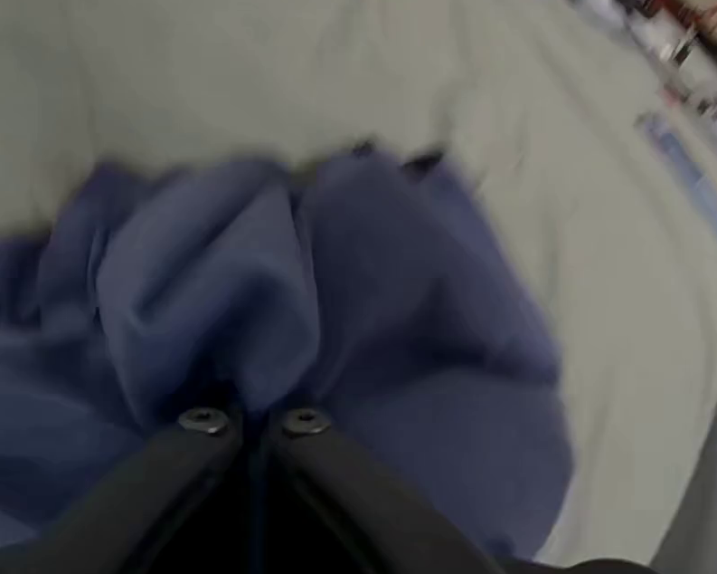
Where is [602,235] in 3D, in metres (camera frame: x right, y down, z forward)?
(0.173, -0.028, 0.342)

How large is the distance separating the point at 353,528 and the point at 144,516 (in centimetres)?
3.0

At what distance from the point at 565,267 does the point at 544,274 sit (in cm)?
2.1

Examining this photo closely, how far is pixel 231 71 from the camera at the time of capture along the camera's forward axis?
268 mm

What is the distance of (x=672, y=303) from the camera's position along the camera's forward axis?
34.8cm

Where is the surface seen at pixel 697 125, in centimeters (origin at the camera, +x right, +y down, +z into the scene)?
(42.2, -16.4, 52.6)

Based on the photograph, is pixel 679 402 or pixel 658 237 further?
pixel 658 237

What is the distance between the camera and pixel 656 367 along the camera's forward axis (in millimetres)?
314

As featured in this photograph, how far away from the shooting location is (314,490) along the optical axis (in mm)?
83

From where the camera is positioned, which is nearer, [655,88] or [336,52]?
[336,52]

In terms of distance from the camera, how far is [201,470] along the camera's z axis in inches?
3.18

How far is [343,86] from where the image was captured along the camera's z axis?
0.298m

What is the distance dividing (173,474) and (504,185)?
286mm

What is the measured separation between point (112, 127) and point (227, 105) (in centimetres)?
6.5

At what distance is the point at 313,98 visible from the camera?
11.20 inches

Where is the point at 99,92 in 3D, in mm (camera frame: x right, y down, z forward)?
(-133, -97, 226)

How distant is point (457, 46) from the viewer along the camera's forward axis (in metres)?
0.374

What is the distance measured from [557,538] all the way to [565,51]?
42.7 centimetres

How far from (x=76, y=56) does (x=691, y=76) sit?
2.420ft

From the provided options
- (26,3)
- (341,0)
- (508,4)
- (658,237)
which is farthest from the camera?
(508,4)

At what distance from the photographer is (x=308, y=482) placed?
84 mm

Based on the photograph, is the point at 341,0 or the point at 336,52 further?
the point at 341,0

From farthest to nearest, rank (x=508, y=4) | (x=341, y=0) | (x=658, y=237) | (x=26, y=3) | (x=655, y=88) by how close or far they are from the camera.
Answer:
(x=655, y=88) > (x=508, y=4) > (x=658, y=237) > (x=341, y=0) > (x=26, y=3)
